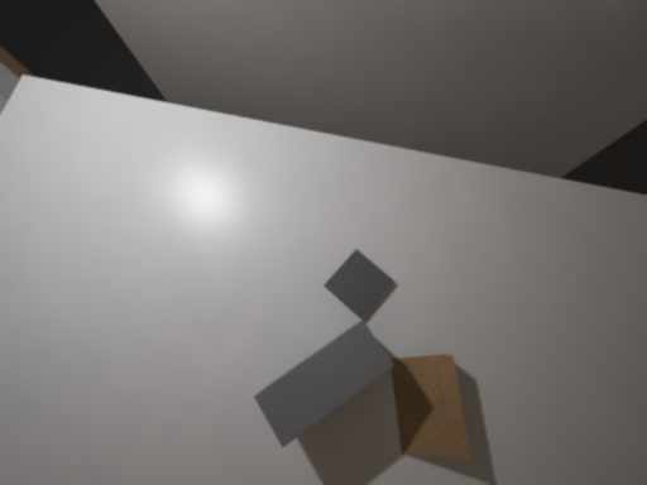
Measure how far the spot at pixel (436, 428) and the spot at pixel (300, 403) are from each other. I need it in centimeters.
14.7
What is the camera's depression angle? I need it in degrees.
75
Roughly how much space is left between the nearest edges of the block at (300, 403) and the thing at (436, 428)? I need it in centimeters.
0.6
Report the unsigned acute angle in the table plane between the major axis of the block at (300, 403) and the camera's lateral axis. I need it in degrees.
34
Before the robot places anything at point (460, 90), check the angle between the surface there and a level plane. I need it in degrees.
90
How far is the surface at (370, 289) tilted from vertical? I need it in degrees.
90
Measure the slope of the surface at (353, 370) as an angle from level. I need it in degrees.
0
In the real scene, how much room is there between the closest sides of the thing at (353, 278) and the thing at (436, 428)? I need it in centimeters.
5.2
